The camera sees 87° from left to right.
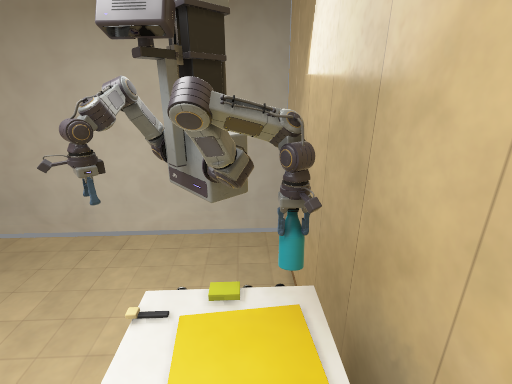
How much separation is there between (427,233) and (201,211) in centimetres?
268.2

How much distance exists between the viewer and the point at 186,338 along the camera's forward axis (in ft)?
2.48

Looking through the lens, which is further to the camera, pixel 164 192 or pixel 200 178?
pixel 164 192

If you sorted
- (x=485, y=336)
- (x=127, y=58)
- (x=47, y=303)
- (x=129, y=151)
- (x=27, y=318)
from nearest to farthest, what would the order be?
1. (x=485, y=336)
2. (x=27, y=318)
3. (x=47, y=303)
4. (x=127, y=58)
5. (x=129, y=151)

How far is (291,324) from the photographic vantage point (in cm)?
80.0

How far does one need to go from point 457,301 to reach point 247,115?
0.55 metres

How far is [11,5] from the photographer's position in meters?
2.33

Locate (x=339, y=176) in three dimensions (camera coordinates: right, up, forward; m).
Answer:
(0.356, 0.066, 1.153)

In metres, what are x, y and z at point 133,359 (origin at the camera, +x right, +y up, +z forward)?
(-0.322, -0.440, 0.710)

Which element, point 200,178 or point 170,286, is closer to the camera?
point 200,178

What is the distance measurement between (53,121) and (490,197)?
10.981ft

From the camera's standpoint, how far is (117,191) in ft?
9.70

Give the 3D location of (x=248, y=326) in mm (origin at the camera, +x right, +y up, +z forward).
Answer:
(-22, -395, 794)

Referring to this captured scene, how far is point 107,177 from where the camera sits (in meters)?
2.90

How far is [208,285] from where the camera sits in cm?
224.7

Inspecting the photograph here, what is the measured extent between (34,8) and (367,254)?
10.693 feet

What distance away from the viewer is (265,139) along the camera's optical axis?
23.72 inches

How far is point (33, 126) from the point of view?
2.69m

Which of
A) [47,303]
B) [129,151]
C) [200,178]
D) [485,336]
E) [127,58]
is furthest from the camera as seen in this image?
[129,151]

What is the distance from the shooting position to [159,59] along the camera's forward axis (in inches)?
30.72

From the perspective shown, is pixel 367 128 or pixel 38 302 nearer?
pixel 367 128

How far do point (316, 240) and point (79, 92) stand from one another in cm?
260.7

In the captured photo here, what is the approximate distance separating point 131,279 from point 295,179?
2229mm
